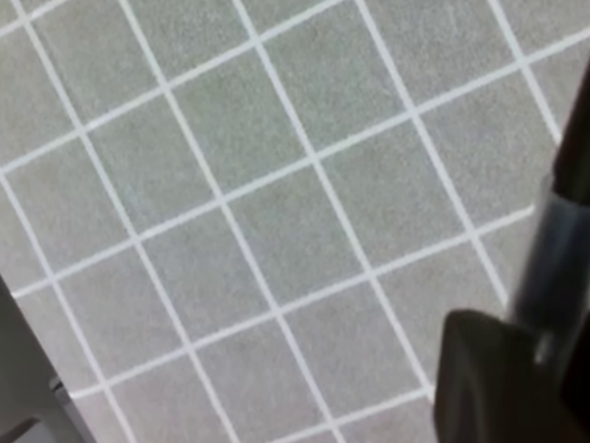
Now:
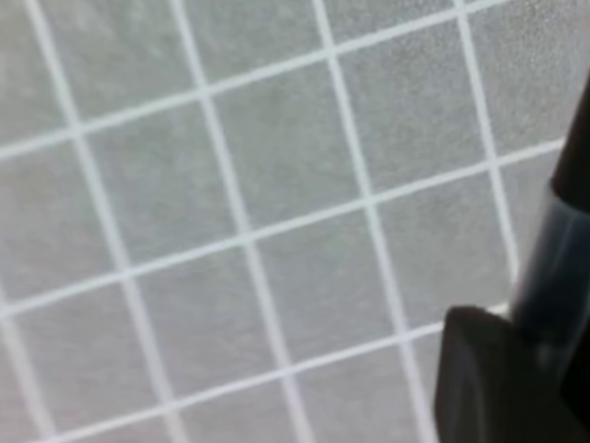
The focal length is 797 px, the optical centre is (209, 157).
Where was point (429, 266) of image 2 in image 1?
out of view
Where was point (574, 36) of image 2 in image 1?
out of view
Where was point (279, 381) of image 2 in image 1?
out of view
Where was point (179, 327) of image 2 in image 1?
out of view
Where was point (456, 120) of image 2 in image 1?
out of view
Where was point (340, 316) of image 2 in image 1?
out of view
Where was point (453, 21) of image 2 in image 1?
out of view
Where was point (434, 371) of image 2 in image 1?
out of view
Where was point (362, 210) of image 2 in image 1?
out of view
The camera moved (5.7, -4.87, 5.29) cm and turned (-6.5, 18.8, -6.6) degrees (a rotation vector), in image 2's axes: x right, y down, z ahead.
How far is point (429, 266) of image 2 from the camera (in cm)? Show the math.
Match in image 1: out of view, so can't triangulate
Depth by eye ≈ 25.2 cm
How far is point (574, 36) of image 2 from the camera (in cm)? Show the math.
Match in image 1: out of view, so can't triangulate
Depth by eye ≈ 23.7 cm
